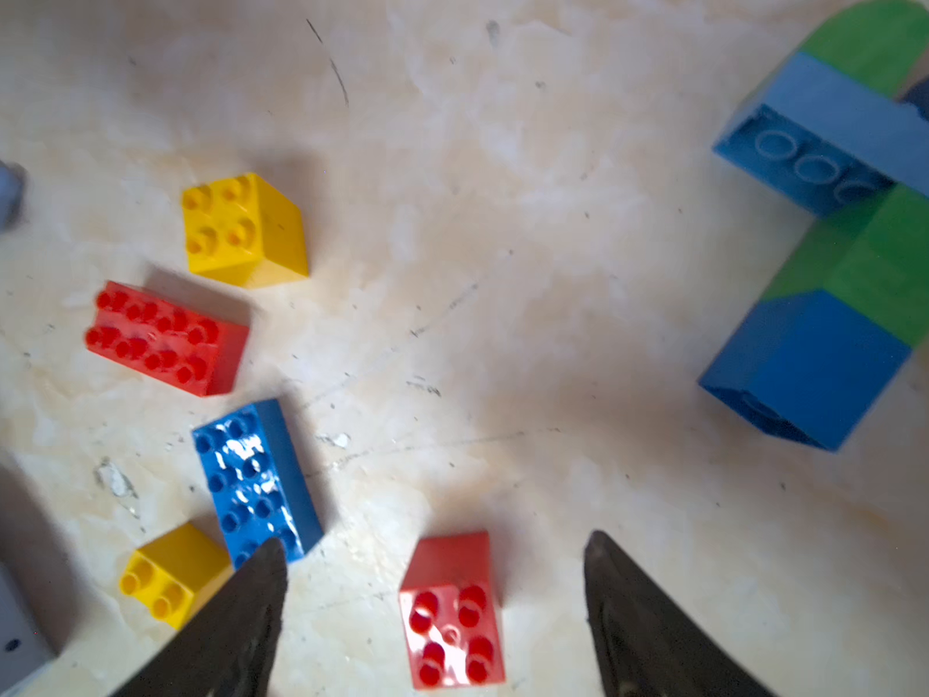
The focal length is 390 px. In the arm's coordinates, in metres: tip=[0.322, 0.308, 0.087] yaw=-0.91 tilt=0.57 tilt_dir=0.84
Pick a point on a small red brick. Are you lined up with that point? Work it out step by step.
Small red brick: pixel (449, 610)
Going straight down, the gripper lands at: (449, 485)
Offset right in the image ≈ 0.003 m
Offset up in the image ≈ -0.029 m
Image right, in the arm's axes = (cos(yaw), sin(yaw)) = (cos(-0.91), sin(-0.91)) = (0.614, -0.790)
Image up, in the arm's axes = (-sin(yaw), cos(yaw)) = (0.790, 0.614)
Move = offset right · image right + offset up · image up = 0.003 · (0.614, -0.790) + (-0.029) · (0.790, 0.614) = (-0.021, -0.020) m
New position = tip + move = (0.322, 0.308) + (-0.021, -0.020) = (0.301, 0.288) m
Distance to move = √((-0.021)² + (-0.020)²) = 0.029 m
Lined up (within 0.02 m)? 0.029 ≥ 0.02, so no
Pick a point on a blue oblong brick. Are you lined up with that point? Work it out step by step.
Blue oblong brick: pixel (255, 477)
Going straight down, the gripper lands at: (449, 485)
Offset right in the image ≈ -0.078 m
Offset up in the image ≈ 0.005 m
Image right, in the arm's axes = (cos(yaw), sin(yaw)) = (cos(-0.91), sin(-0.91)) = (0.614, -0.790)
Image up, in the arm's axes = (-sin(yaw), cos(yaw)) = (0.790, 0.614)
Move = offset right · image right + offset up · image up = -0.078 · (0.614, -0.790) + 0.005 · (0.790, 0.614) = (-0.044, 0.065) m
New position = tip + move = (0.322, 0.308) + (-0.044, 0.065) = (0.278, 0.373) m
Distance to move = √((-0.044)² + 0.065²) = 0.078 m
Lined up (within 0.02 m)? 0.078 ≥ 0.02, so no
